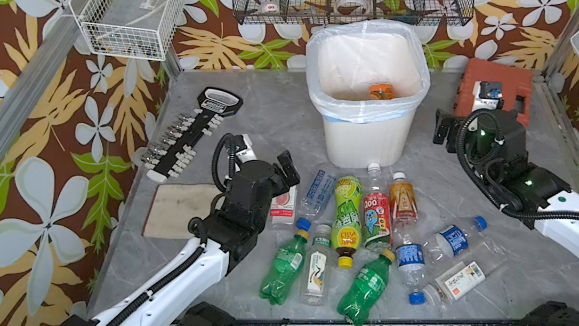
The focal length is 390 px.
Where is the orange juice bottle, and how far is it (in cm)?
(381, 91), 99.9 cm
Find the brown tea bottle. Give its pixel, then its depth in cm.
(403, 204), 88.7 cm
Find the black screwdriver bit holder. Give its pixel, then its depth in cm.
(178, 143), 104.3 cm
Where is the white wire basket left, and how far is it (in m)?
(131, 6), 0.867 m
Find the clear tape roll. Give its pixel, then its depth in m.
(348, 4), 1.000 m
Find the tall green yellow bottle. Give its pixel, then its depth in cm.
(346, 217), 86.1 cm
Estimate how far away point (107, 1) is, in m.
0.85
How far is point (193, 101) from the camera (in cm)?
114.8
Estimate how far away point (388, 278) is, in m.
0.83
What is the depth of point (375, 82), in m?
1.01
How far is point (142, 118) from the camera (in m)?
1.08
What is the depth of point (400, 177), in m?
0.96
